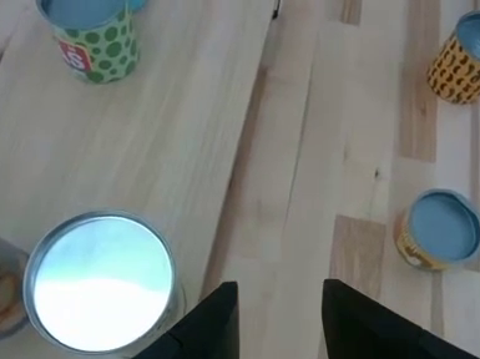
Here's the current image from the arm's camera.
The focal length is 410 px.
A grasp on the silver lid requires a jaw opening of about 7 centimeters.
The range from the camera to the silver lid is 19 centimeters.
